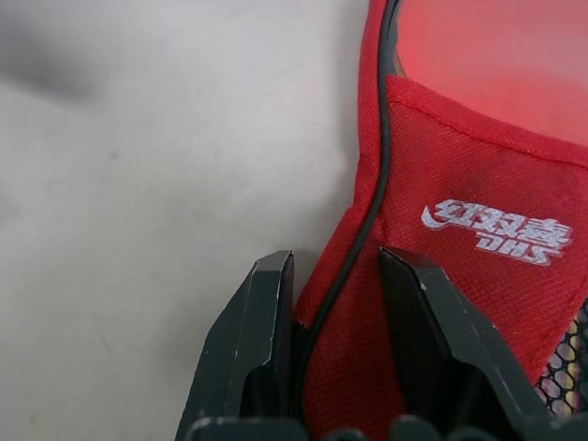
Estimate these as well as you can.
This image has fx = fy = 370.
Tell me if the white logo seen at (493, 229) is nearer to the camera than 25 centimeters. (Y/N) Y.
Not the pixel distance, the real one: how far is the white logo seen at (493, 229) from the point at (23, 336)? 12.7 centimeters.
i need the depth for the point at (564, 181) 10.8 centimeters.
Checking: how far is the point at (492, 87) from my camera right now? 12.5 centimeters.
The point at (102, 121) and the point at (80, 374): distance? 7.6 centimeters.
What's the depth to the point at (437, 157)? 11.2 centimeters.
